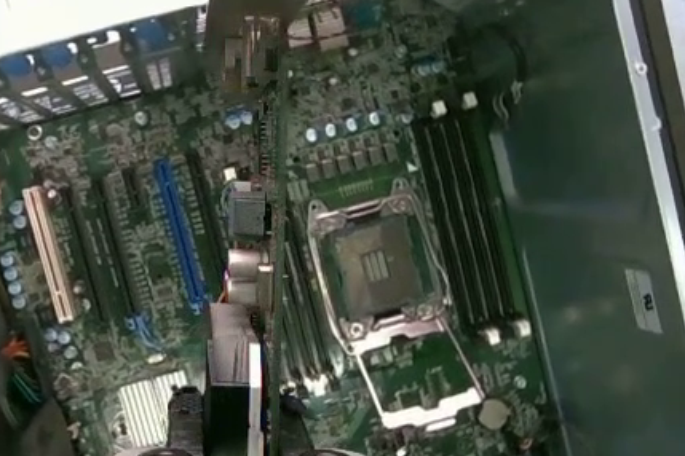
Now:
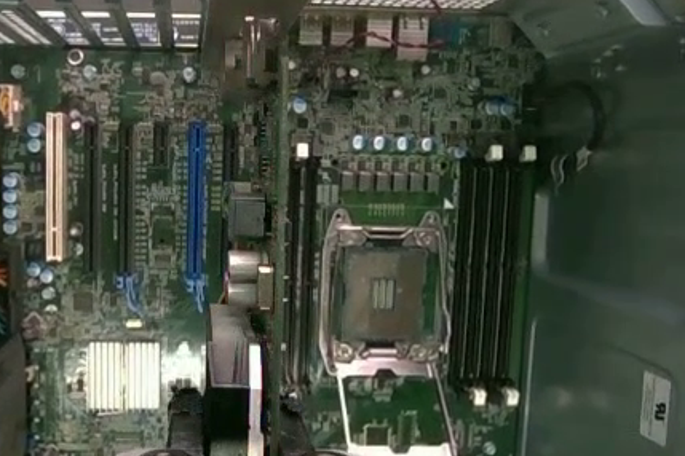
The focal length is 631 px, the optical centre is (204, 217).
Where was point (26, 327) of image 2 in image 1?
[58, 389]
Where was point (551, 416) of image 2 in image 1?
[566, 335]
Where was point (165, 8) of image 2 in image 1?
[95, 70]
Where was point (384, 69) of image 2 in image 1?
[316, 62]
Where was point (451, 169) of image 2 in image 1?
[404, 135]
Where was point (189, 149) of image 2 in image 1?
[159, 185]
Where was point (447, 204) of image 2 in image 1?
[411, 168]
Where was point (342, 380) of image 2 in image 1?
[361, 356]
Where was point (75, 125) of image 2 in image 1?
[51, 193]
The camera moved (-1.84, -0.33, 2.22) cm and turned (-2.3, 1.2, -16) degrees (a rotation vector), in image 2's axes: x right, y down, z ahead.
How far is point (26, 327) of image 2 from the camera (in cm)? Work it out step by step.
Same point in image 1: (58, 389)
Lens distortion: small
Corrected for the turn = (58, 389) rotated by (2.3, -1.2, 16) degrees = (7, 315)
Disparity in x = 7 − 26 = -19 px
Pixels from centre = 7 − 204 = -197 px
Depth = (focal length × move right − pixels from centre × move ahead) ÷ disparity = (631 × (-1.84) − (-197) × 2.22) ÷ (-19) = (-1161.04 − (-437.34)) ÷ (-19) = -723.7 ÷ (-19) = 38.1 cm
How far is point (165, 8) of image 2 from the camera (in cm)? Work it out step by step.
Same point in image 1: (95, 70)
Lens distortion: small
Corrected for the turn = (95, 70) rotated by (2.3, -1.2, 16) degrees = (129, 16)
Disparity in x = 129 − 165 = -36 px
Pixels from centre = 129 − 204 = -75 px
Depth = (focal length × move right − pixels from centre × move ahead) ÷ disparity = (631 × (-1.84) − (-75) × 2.22) ÷ (-36) = (-1161.04 − (-166.5)) ÷ (-36) = -994.54 ÷ (-36) = 27.6 cm
